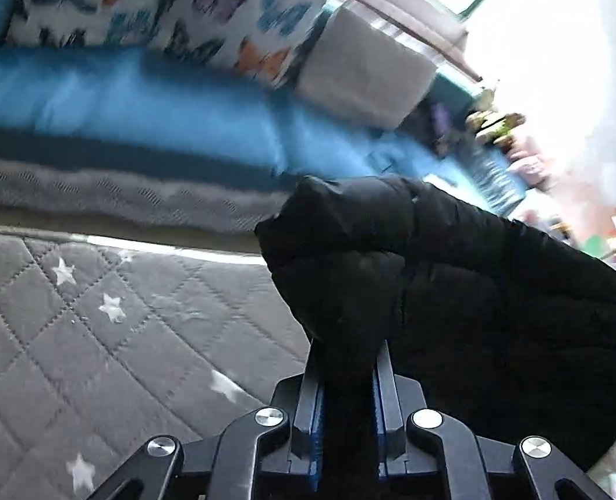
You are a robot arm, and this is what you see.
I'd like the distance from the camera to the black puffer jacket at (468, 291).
Somewhere near 0.163 m.

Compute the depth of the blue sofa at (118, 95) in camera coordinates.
It's 1.051 m away.

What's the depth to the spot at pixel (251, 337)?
Its depth is about 0.347 m.

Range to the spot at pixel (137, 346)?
0.286 m from the camera.

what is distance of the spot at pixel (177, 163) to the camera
Close to 1.089 m.

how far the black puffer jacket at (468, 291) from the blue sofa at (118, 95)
Best guess: 1.291 m.

